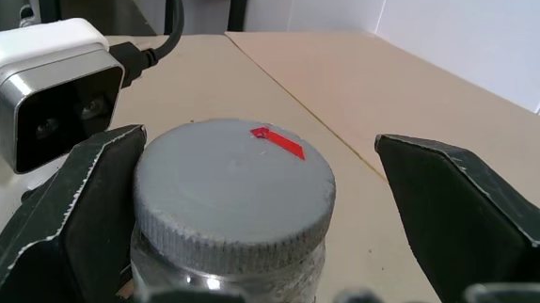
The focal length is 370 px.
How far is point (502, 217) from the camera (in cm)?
6.0
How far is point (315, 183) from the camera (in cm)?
7.9
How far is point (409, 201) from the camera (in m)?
0.087
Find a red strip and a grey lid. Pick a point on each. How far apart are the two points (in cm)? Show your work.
Red strip: at (262, 132), depth ≈ 9.5 cm
Grey lid: at (230, 204), depth ≈ 7.2 cm
Offset in the image plane ≈ 1.5 cm
Depth offset = 9.5 - 7.2 = 2.3 cm
Total distance = √(offset in the image plane² + depth offset²) = √(1.5² + 2.3²) = 2.7 cm
